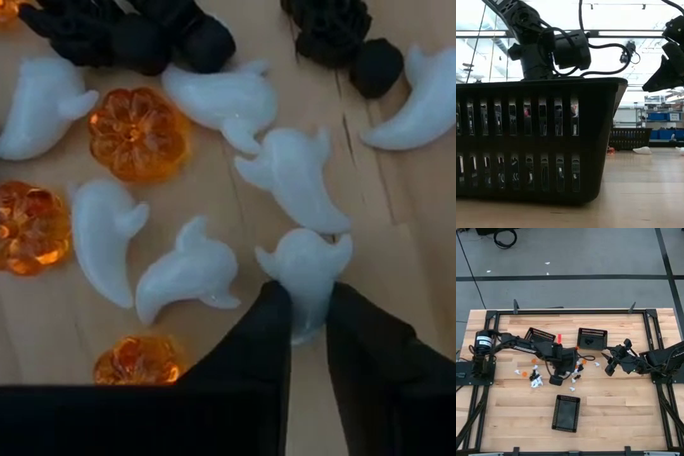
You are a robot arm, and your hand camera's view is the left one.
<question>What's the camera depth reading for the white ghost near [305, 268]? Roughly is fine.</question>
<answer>102 millimeters or so.</answer>
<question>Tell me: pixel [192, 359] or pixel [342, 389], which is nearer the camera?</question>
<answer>Pretty sure it's pixel [342, 389].</answer>
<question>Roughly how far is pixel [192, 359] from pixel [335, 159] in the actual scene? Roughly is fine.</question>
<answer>Roughly 65 millimeters.</answer>
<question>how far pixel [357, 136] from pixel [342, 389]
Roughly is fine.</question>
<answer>roughly 62 millimeters</answer>
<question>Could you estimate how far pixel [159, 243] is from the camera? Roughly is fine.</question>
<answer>Looks like 111 millimeters.</answer>
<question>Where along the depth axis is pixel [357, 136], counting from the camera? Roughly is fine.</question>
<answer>That's 103 millimeters.</answer>
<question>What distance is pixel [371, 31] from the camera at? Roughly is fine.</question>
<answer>Roughly 101 millimeters.</answer>
